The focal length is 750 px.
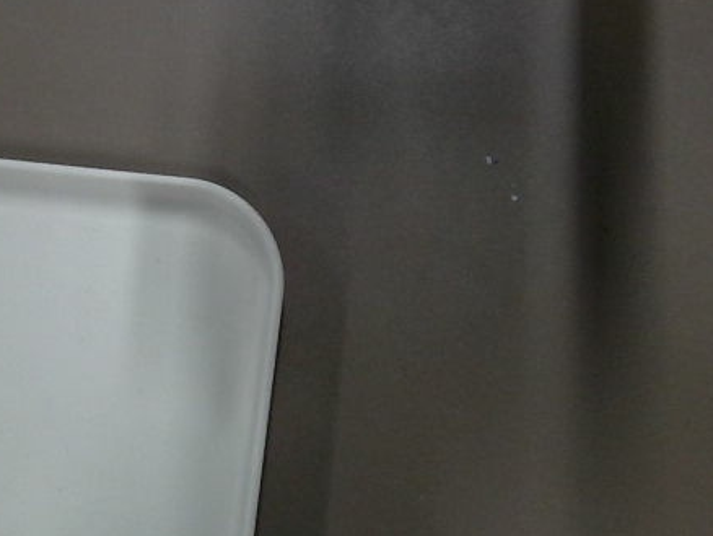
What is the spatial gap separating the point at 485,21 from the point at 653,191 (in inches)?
3.14

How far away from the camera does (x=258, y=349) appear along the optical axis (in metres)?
0.25

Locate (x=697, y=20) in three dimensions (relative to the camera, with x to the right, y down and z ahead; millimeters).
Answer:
(115, -84, 257)

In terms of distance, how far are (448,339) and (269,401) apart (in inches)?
2.41

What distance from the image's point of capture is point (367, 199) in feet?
0.83

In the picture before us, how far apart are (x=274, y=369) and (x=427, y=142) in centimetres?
9.1

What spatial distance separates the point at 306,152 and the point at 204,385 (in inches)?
3.34

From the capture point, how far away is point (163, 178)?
0.818ft

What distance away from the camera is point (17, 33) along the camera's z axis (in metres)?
0.26

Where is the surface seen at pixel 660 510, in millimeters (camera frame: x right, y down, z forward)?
(93, 74, 239)

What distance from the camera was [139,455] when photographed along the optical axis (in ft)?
0.80

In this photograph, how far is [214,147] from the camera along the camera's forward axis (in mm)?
255

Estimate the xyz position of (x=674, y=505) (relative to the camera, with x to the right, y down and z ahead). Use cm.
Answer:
(9.7, 7.3, 23.9)

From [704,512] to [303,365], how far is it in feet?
0.43

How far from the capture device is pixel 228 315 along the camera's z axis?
0.25 meters

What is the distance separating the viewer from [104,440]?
0.24m

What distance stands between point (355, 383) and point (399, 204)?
6.1 cm

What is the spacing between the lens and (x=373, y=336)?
24.7 cm
